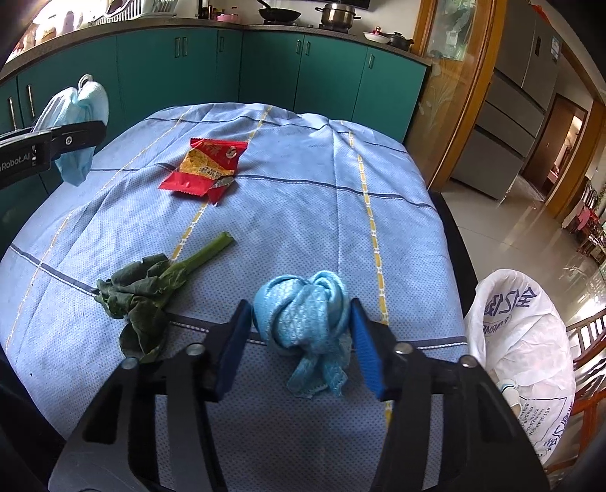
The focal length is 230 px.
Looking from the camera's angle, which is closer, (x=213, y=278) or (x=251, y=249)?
(x=213, y=278)

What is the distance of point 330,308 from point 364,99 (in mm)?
1648

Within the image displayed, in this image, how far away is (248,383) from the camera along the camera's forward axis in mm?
108

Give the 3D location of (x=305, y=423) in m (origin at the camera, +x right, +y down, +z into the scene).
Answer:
(0.003, 0.094, 0.097)

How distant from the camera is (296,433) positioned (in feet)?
0.303

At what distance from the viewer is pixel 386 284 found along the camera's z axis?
0.166m

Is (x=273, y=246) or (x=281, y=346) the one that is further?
(x=273, y=246)

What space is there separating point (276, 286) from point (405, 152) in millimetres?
365

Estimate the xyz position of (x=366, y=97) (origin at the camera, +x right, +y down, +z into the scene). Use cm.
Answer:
(44.8, -100.4, 131.0)

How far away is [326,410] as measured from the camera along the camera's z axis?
10.2 cm

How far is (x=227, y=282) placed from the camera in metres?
0.149

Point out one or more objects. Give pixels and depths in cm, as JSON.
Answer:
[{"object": "knotted blue rag", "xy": [303, 313], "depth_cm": 10.0}, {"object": "snack wrapper", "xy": [204, 167], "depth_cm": 20.8}]

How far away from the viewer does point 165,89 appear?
67.8cm

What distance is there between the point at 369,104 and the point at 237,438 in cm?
172.5

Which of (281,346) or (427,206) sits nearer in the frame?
(281,346)

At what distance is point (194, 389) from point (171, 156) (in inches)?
10.85

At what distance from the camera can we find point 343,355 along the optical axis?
11.0 centimetres

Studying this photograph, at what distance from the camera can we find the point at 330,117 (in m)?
1.471
